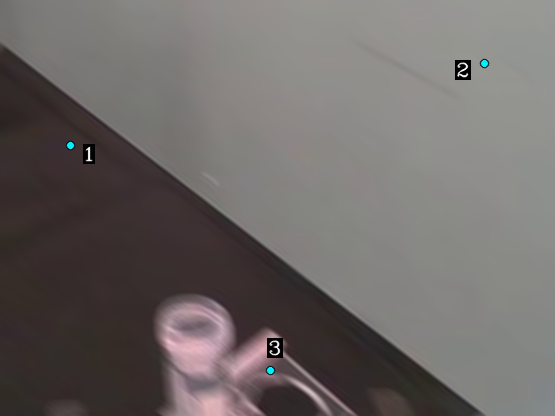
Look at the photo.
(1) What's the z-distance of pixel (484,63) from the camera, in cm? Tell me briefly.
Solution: Around 64.9 centimeters.
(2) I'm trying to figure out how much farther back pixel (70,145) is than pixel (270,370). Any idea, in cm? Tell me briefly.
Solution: By about 17.4 centimeters.
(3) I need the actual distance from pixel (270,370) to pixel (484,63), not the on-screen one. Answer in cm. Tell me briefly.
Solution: Roughly 47.7 centimeters.
